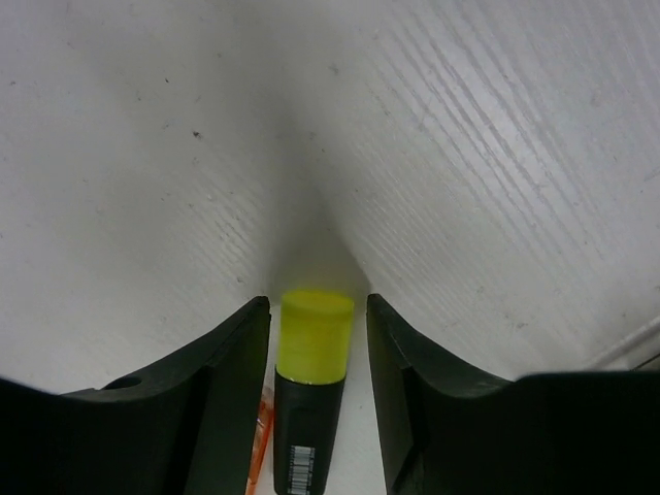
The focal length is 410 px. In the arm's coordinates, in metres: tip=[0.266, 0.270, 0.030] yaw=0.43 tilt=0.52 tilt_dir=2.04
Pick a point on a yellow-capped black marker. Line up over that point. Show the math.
Yellow-capped black marker: pixel (317, 319)
Where the gripper would land: (317, 303)
Error right in the picture ≈ 0.000 m
Error up in the picture ≈ -0.002 m
Picture right, in the arm's axes = (cos(yaw), sin(yaw)) = (cos(0.43), sin(0.43)) = (0.909, 0.417)
Picture up, in the arm's axes = (-sin(yaw), cos(yaw)) = (-0.417, 0.909)
Move = error right × picture right + error up × picture up = 0.000 × (0.909, 0.417) + (-0.002) × (-0.417, 0.909) = (0.001, -0.002) m
Target = tip + move = (0.266, 0.270) + (0.001, -0.002) = (0.267, 0.268) m
Length of the move = √(0.001² + (-0.002)²) = 0.002 m
Lined up before the move (within 0.02 m)? 0.002 < 0.02, so yes
